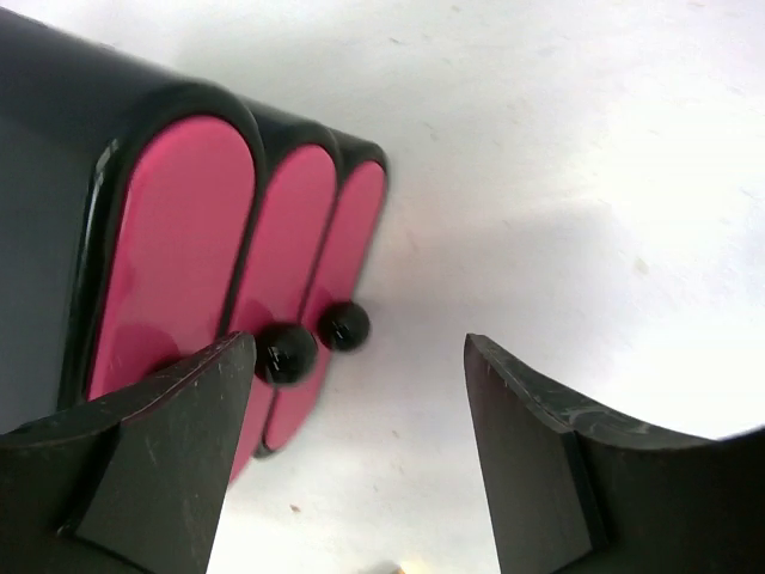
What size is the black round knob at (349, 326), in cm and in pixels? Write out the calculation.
Actual size ≈ 2.9 cm
Edges: (318, 326), (369, 326)
Apparent size = 369 − 318 = 51 px
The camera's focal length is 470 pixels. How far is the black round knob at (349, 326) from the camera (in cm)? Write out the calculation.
Depth = focal length × actual size ÷ apparent size = 470 × 2.9 ÷ 51 = 26.7 cm
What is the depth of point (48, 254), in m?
0.132
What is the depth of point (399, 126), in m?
0.271
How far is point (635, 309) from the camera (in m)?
0.236
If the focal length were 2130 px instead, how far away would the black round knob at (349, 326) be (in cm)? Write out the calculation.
Depth = focal length × actual size ÷ apparent size = 2130 × 2.9 ÷ 51 = 121.1 cm
